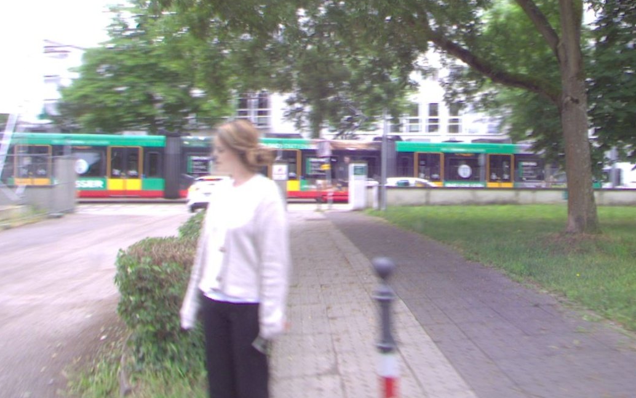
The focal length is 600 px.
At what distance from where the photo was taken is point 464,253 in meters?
9.54

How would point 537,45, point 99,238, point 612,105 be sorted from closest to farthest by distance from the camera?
point 612,105, point 99,238, point 537,45

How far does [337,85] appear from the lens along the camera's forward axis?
1799cm

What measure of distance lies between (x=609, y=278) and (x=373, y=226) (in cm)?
882

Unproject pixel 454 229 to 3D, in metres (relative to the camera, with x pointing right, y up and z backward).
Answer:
(3.13, -0.66, -13.55)

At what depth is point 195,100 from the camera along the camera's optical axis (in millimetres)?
42820

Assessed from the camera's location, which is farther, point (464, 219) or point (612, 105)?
point (464, 219)

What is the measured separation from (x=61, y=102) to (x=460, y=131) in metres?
33.9

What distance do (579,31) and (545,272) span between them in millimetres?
5130

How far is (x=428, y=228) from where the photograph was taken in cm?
1360

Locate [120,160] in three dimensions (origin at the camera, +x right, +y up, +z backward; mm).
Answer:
(-9656, 1902, -31512)

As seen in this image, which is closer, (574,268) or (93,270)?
(574,268)

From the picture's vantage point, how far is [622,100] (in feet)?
47.5

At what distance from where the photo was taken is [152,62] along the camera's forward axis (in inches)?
1589

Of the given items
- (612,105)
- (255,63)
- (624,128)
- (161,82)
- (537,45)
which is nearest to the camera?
(255,63)

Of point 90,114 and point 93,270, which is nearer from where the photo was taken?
point 93,270

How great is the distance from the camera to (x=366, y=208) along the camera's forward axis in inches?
932

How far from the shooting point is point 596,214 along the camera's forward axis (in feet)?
33.5

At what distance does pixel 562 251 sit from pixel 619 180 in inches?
694

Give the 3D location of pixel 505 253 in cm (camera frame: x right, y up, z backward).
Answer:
(289, -82, -906)

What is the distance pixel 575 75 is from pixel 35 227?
1488 centimetres

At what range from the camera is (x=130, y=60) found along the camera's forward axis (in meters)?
38.9

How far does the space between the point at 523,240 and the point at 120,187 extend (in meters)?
24.9
